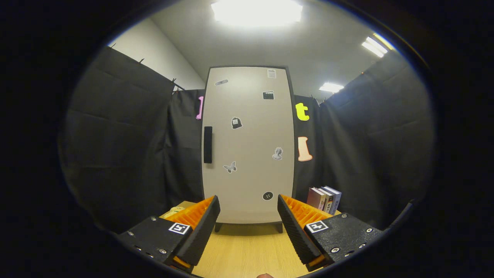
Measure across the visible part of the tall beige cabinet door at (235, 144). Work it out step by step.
Real span ≈ 34.9 cm
Endpoints: (202, 144), (295, 144)
Span in the image = 295 - 202 = 93 px
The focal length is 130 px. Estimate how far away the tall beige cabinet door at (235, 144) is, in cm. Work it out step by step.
Distance = focal length · real span / span in the image = 130 · 34.9 / 93 = 48.8 cm
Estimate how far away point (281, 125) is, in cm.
46.9
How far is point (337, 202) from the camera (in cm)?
46.0
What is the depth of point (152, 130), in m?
0.865
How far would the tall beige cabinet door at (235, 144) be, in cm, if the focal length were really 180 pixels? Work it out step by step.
Distance = focal length · real span / span in the image = 180 · 34.9 / 93 = 67.5 cm
